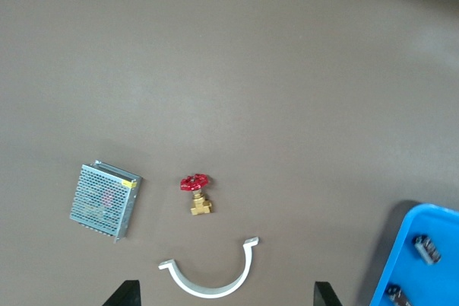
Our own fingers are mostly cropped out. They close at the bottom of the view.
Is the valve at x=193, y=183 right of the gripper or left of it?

It's left for the valve at x=193, y=183.

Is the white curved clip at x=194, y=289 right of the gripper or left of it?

It's left for the white curved clip at x=194, y=289.

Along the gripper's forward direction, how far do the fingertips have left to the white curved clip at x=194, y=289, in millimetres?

Around 396 millimetres forward.

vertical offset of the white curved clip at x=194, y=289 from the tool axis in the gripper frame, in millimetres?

You'd move 176 millimetres down.

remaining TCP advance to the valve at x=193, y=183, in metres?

0.36 metres from the fingertips.

